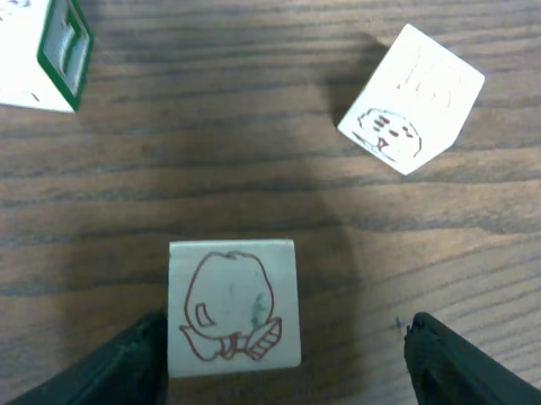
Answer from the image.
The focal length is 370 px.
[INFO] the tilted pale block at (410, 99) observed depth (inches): 4.2
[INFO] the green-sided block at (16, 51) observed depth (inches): 3.7
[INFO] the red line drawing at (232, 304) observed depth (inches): 3.3
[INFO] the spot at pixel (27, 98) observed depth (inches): 4.5
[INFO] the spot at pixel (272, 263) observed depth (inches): 3.5
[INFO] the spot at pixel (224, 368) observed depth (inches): 3.2
